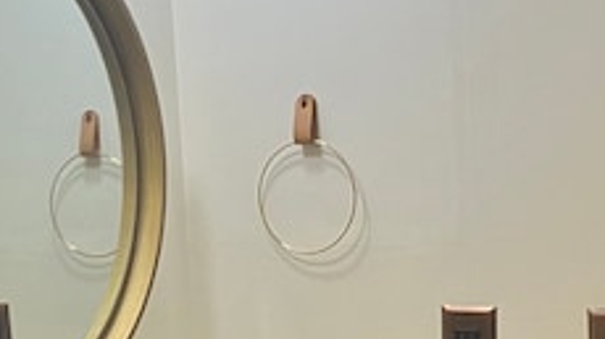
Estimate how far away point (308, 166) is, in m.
2.377
